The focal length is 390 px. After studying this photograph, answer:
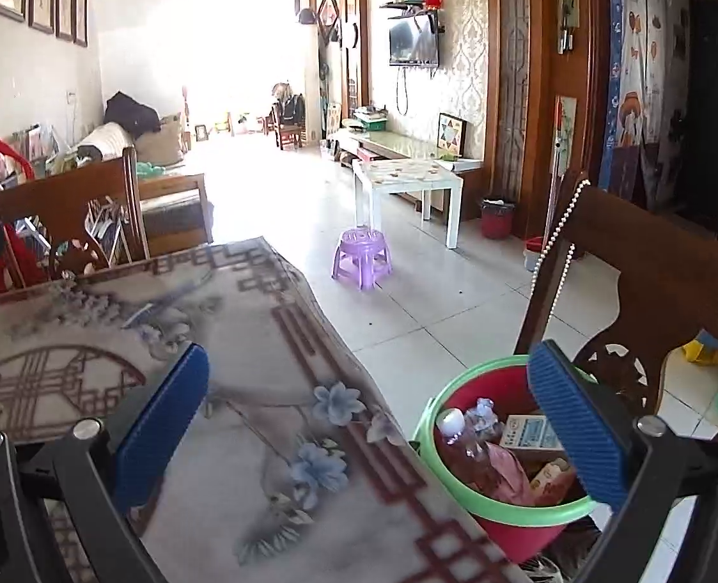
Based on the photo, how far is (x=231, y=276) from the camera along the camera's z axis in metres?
0.67

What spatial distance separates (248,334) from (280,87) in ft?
16.51

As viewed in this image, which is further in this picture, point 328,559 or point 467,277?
point 467,277

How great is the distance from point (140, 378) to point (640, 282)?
64.5cm

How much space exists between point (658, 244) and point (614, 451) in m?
0.44

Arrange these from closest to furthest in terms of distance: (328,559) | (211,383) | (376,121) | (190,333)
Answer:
(328,559) → (211,383) → (190,333) → (376,121)

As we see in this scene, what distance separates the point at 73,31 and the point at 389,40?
2.74 metres

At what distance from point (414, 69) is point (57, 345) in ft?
11.05

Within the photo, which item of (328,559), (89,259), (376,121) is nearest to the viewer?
(328,559)

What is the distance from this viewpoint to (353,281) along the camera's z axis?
81.77 inches

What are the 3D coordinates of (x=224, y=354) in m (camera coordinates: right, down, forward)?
(-0.176, 0.087, 0.497)

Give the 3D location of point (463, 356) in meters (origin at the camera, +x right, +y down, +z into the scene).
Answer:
(0.422, 0.273, 1.564)

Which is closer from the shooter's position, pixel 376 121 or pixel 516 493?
pixel 516 493

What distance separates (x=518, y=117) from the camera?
215.4 centimetres

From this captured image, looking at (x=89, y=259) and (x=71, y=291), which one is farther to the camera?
(x=89, y=259)

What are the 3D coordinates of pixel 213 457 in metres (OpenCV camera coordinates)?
(-0.148, 0.175, 0.361)

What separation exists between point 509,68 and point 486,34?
0.36 meters

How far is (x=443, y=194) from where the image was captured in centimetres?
261.2

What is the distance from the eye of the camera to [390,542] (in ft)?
0.93

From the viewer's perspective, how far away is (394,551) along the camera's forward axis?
0.28m

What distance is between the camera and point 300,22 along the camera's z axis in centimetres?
426.0

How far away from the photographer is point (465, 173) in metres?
2.52

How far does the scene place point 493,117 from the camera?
231.5cm
